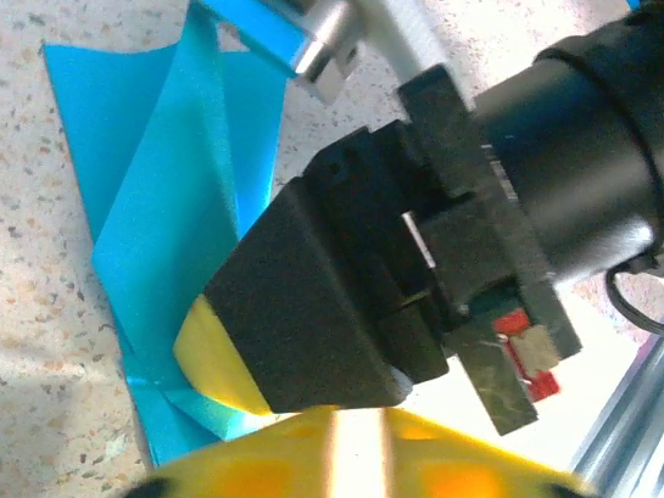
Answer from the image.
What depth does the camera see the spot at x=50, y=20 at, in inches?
6.5 in
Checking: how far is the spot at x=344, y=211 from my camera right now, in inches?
4.4 in
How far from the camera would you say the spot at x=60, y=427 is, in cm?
12.7 cm
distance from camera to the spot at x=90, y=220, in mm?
148 mm
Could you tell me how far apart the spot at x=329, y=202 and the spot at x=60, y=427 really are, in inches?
3.7 in
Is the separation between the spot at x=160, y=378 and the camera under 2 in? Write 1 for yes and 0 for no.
0
